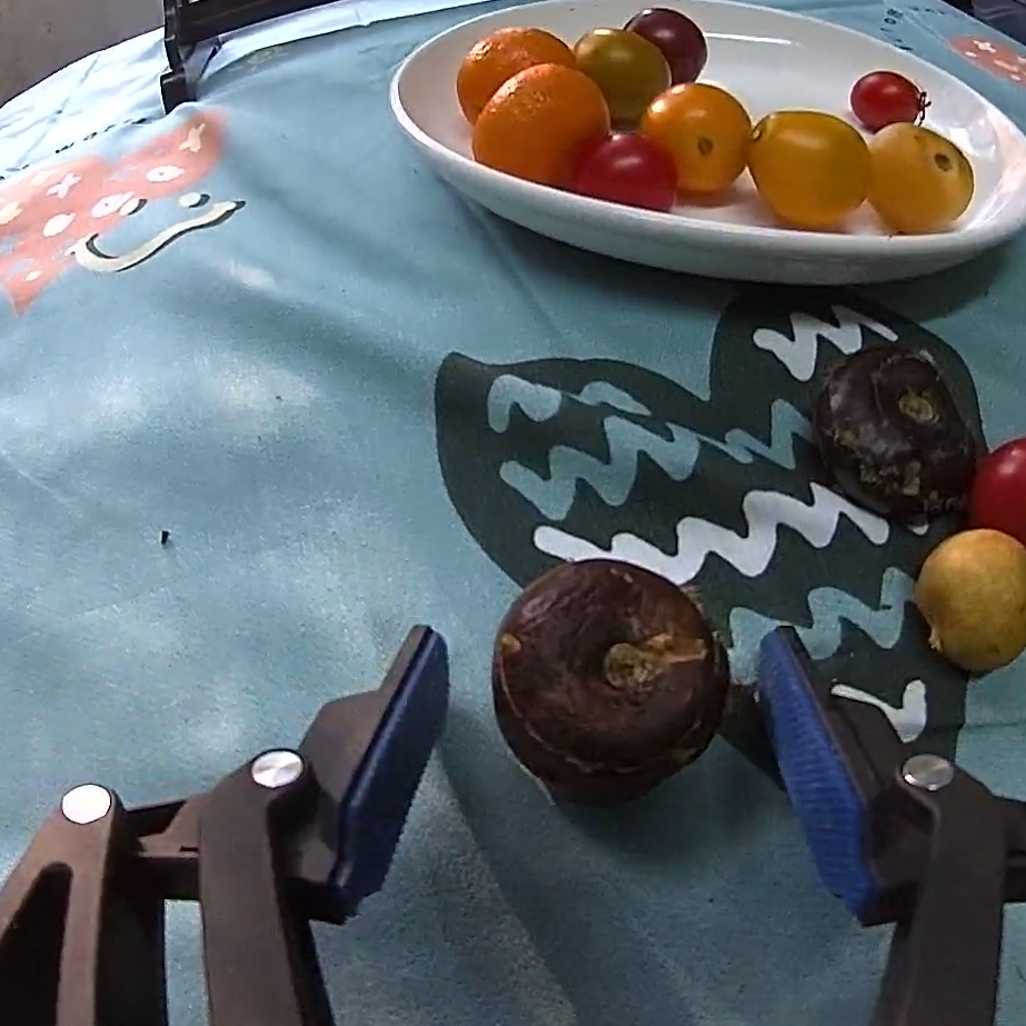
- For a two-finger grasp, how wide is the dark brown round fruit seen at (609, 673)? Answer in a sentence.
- The true width of the dark brown round fruit seen at (609, 673) is 0.039 meters.
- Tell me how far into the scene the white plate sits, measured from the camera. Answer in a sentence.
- From the viewpoint of this photo, the white plate is 0.299 meters away.
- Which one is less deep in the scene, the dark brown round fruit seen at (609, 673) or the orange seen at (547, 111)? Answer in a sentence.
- Of the two, the dark brown round fruit seen at (609, 673) and the orange seen at (547, 111), the one nearest the camera is the dark brown round fruit.
